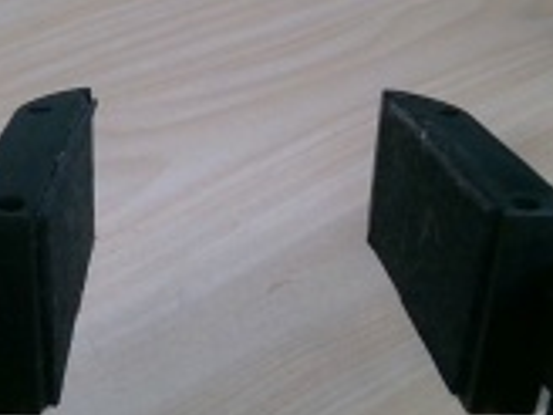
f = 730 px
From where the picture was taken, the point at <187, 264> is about 23 centimeters away.
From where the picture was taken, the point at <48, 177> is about 8 centimeters away.
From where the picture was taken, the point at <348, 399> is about 22 centimeters away.
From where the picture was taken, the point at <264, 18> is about 31 centimeters away.
